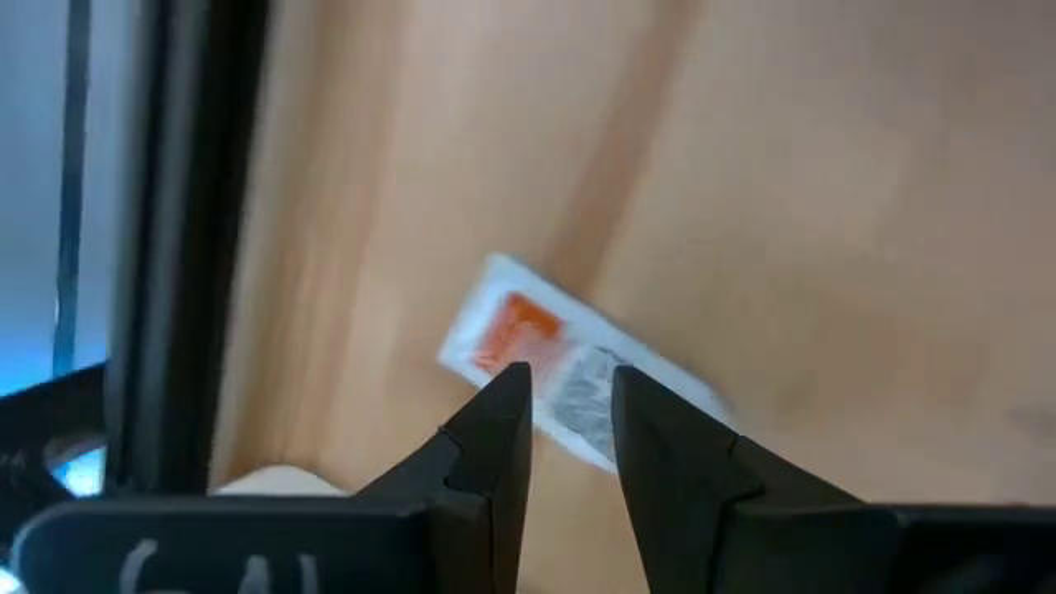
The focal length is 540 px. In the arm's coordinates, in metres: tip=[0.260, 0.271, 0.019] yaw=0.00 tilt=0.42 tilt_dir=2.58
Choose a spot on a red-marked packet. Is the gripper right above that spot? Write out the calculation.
Red-marked packet: at (553, 363)
Spot straight below the gripper: (592, 383)
Offset right in the picture ≈ -0.009 m
Offset up in the picture ≈ 0.004 m
Picture right, in the arm's axes = (cos(yaw), sin(yaw)) = (cos(0.00), sin(0.00)) = (1.000, 0.000)
Picture up, in the arm's axes = (-sin(yaw), cos(yaw)) = (0.000, 1.000)
Move = offset right × picture right + offset up × picture up = -0.009 × (1.000, 0.000) + 0.004 × (0.000, 1.000) = (-0.009, 0.004) m
Target = tip + move = (0.260, 0.271) + (-0.009, 0.004) = (0.251, 0.275) m
Distance to move = √((-0.009)² + 0.004²) = 0.010 m
Lined up (within 0.02 m)? 0.010 < 0.02, so yes
